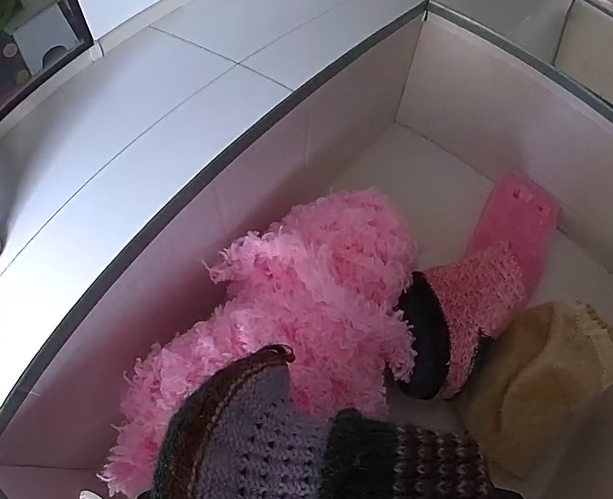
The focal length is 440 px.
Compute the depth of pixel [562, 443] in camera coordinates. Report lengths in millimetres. 183 millimetres
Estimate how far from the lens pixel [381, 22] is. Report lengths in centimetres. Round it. 123 centimetres
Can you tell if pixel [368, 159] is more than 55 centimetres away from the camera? No
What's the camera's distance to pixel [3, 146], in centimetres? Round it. 104 centimetres
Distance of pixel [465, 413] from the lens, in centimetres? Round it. 18 centimetres
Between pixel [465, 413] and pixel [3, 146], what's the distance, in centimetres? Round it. 134 centimetres
